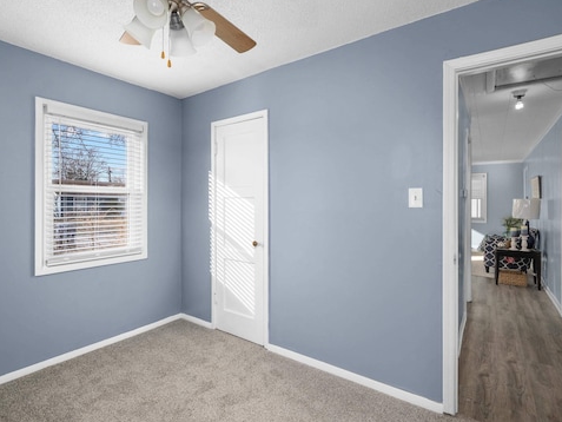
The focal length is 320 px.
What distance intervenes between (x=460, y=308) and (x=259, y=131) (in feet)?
8.82

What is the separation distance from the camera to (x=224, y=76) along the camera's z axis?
3.08 m

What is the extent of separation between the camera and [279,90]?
114 inches

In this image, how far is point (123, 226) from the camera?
325cm

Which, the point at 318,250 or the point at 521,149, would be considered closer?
the point at 318,250

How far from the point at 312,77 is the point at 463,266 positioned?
2.73 meters

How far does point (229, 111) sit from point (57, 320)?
8.06 feet

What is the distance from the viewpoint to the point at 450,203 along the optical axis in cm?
212

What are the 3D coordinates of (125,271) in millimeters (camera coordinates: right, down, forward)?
(-1575, 607, 3238)

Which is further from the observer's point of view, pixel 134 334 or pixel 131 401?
pixel 134 334

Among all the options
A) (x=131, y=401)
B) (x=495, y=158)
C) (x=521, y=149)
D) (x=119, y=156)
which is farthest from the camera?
(x=495, y=158)

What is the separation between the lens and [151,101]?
3.43 meters

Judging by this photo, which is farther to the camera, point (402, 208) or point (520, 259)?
point (520, 259)

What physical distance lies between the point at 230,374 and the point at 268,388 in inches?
14.1

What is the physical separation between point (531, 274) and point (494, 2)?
6.05 meters

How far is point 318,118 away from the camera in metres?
2.68

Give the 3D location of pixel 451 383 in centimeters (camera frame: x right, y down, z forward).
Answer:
(109, 110, 215)

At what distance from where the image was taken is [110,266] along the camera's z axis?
311 centimetres

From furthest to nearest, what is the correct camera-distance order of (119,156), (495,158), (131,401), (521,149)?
(495,158) > (521,149) > (119,156) > (131,401)

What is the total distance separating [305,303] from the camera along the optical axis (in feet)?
9.20

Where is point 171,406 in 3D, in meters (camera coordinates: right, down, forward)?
(-0.74, 1.30, 2.20)

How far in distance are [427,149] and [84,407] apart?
2878 millimetres

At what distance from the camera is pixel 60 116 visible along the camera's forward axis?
107 inches
